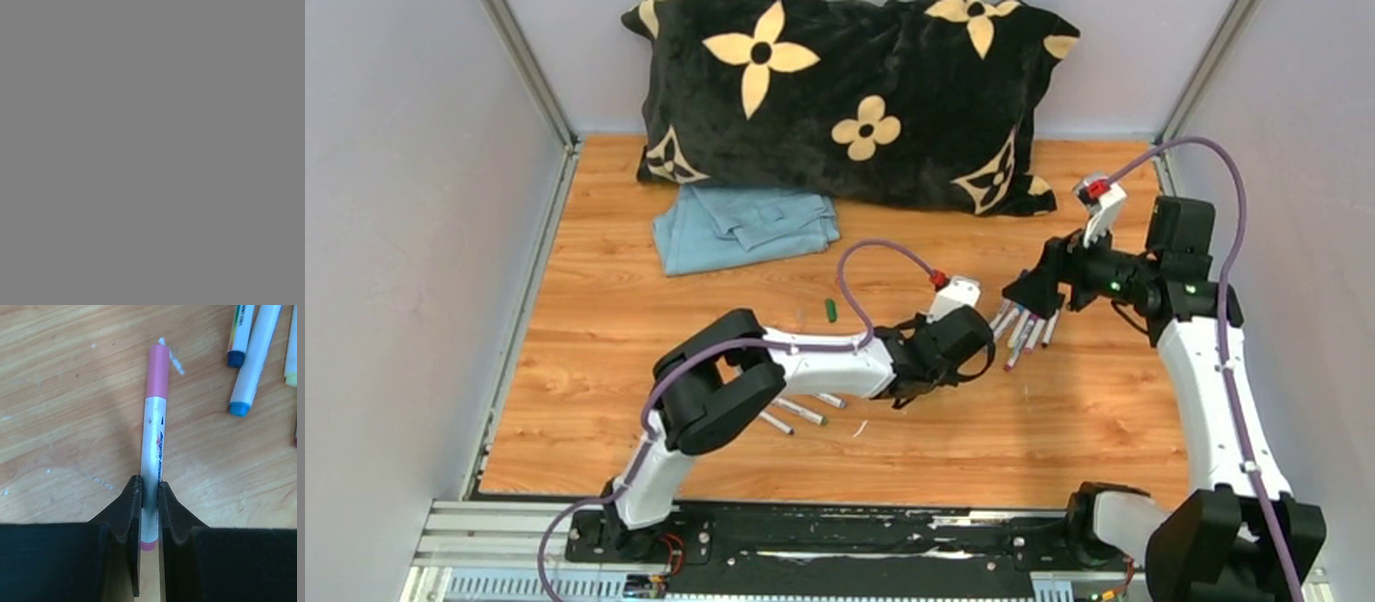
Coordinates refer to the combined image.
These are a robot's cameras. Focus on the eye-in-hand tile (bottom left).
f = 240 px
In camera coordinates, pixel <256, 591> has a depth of 2.9 centimetres.
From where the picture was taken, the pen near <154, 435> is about 14.0 centimetres away.
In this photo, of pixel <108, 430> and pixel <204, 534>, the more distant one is pixel <108, 430>.
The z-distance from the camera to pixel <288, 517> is 16.0 centimetres.
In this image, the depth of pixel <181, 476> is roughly 15.5 centimetres.
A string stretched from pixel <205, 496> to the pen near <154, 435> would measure 5.4 centimetres.
